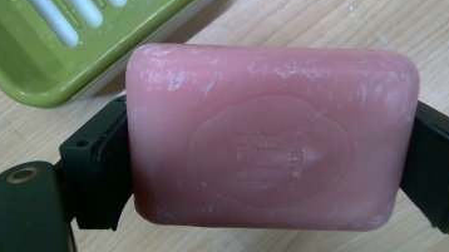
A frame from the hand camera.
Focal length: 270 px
Width-wise, the pink soap bar at column 272, row 137 comes in at 2 inches.
The distance from the camera to the pink soap bar at column 272, row 137 is 3 inches.
The green soap dish at column 60, row 20 lies at roughly 6 inches from the camera.
The estimated length of the pink soap bar at column 272, row 137 is 3 inches.
